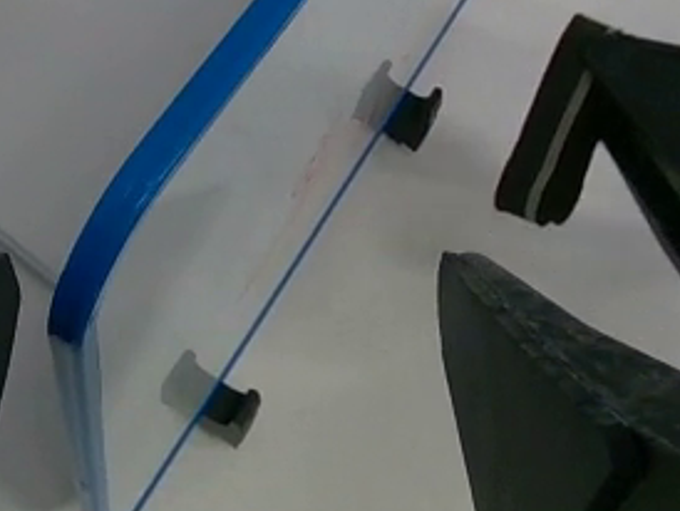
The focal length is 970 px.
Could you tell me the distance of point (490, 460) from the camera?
127 millimetres

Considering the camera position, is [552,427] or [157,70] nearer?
[552,427]

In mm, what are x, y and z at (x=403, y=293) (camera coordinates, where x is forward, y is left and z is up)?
(406, -25, -15)

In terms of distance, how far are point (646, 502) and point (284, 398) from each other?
0.292m

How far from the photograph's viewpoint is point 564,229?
1.556ft

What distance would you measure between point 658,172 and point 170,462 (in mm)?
186

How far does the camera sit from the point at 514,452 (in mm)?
115

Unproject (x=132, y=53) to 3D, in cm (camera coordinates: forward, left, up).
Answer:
(33.6, 7.4, 7.2)

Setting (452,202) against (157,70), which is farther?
(452,202)

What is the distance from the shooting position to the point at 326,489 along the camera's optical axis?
1.219ft

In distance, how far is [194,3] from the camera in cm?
35.5

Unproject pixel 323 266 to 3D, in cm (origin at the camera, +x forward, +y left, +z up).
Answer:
(38.0, 0.7, -0.4)

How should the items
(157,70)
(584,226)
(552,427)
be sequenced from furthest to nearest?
1. (584,226)
2. (157,70)
3. (552,427)

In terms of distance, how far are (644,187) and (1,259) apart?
0.812ft

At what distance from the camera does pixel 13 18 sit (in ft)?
1.016

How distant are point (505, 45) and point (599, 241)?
0.108 metres

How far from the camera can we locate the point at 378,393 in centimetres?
39.2

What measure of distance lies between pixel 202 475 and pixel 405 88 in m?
0.171

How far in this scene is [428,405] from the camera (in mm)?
408

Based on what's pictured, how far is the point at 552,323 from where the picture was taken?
0.370ft

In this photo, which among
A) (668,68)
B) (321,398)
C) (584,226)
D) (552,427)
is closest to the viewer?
(552,427)

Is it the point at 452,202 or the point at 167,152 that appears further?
the point at 452,202

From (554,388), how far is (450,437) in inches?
12.68
